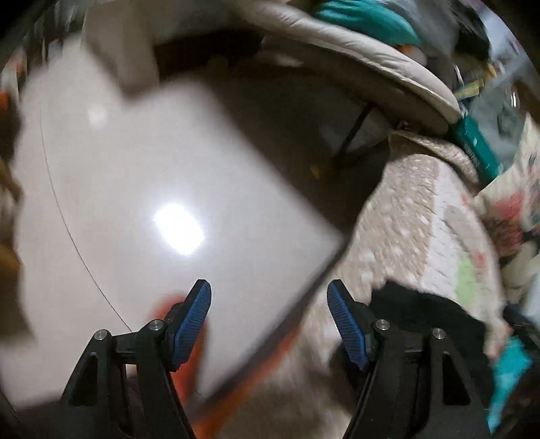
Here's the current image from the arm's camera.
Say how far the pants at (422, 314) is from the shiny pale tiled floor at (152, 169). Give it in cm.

62.4 cm

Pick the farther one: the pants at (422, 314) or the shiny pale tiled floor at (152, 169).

the shiny pale tiled floor

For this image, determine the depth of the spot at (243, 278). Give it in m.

0.474 m

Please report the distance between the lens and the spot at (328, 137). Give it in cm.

73.4 cm

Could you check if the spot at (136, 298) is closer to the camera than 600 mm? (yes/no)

yes

